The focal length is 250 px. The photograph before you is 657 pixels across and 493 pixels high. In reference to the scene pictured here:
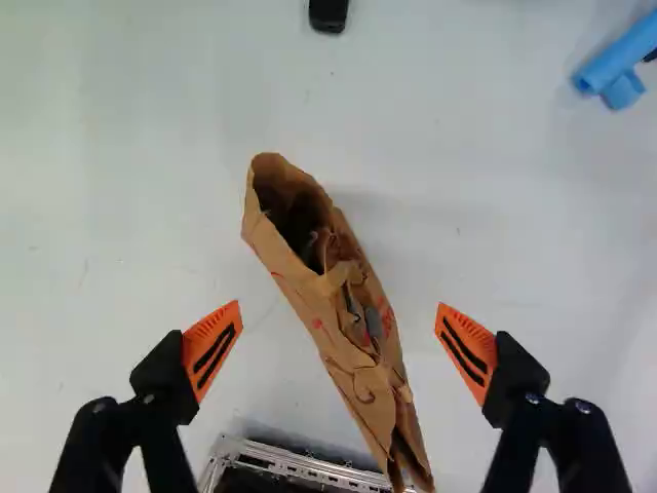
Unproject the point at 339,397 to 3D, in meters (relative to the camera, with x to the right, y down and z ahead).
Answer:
(0.005, 0.356, 0.620)

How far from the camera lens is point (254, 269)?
21.92 inches

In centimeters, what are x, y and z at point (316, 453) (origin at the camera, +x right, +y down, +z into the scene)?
(-5.5, 51.7, 64.2)

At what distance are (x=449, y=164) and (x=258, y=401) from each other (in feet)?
2.35

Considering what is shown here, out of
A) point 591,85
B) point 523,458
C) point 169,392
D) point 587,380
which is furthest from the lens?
point 587,380

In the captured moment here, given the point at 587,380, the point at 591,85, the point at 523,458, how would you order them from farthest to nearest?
1. the point at 587,380
2. the point at 591,85
3. the point at 523,458

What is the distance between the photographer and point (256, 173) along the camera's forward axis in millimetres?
222

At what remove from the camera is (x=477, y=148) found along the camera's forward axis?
506 millimetres

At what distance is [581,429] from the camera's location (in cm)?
9.0

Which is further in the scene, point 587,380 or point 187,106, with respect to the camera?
point 587,380

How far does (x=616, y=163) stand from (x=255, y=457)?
1.03 m

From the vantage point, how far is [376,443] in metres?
0.28

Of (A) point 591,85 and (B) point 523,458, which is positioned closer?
(B) point 523,458

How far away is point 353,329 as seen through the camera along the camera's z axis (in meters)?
0.25

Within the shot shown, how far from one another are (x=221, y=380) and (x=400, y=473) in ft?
1.67

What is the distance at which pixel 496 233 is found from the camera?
0.54m

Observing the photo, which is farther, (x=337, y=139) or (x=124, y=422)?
(x=337, y=139)

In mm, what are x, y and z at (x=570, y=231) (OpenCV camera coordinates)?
(525, -59, 542)

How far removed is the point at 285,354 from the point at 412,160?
530 mm

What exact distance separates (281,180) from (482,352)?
212mm

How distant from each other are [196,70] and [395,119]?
1.337 ft

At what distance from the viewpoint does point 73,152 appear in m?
0.50

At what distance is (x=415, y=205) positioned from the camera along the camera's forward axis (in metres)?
0.53
